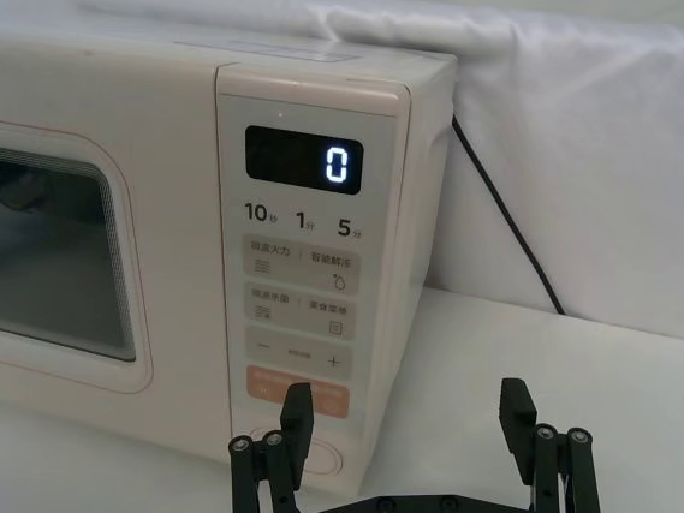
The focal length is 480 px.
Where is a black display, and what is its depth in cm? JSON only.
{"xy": [303, 160], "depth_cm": 20.3}
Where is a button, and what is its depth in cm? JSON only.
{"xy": [327, 460], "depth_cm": 27.4}
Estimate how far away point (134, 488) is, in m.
0.29
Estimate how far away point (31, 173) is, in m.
0.24
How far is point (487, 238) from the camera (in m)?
0.52
